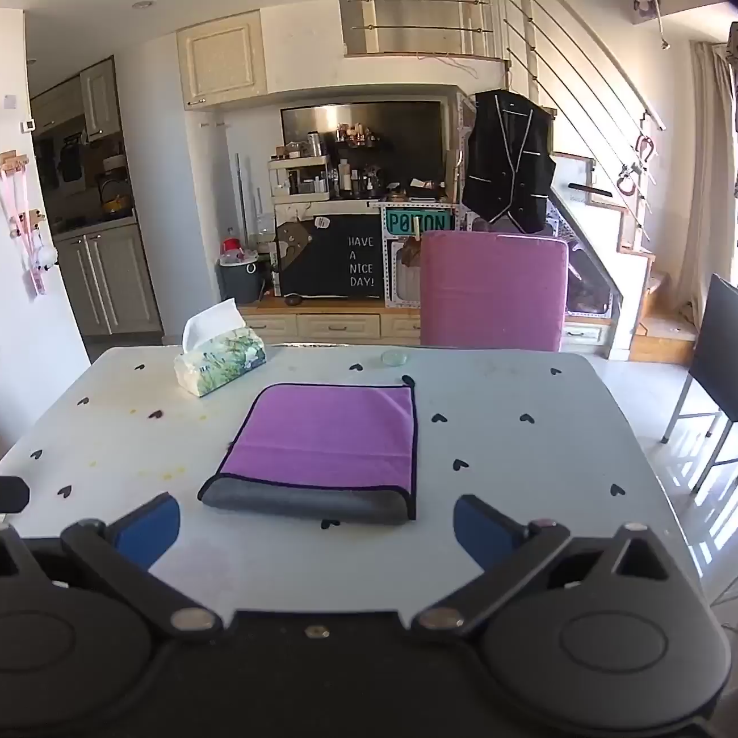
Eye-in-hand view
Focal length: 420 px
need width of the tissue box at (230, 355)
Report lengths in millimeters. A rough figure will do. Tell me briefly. roughly 92mm
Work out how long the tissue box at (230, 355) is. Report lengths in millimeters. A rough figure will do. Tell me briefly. Roughly 189mm at its longest.
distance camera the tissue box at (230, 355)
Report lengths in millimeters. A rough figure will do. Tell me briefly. I'd estimate 824mm.
